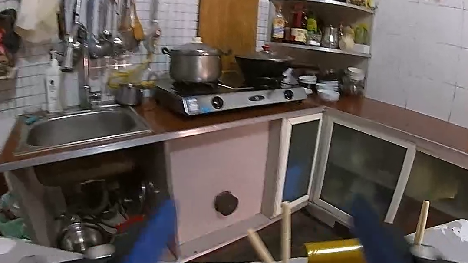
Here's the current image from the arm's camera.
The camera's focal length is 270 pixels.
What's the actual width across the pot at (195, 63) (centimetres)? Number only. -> 22.6
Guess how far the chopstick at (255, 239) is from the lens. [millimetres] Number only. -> 199
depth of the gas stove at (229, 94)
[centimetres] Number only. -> 112.2
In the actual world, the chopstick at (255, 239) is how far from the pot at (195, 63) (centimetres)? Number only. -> 100.9
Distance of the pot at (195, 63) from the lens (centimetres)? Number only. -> 109.7
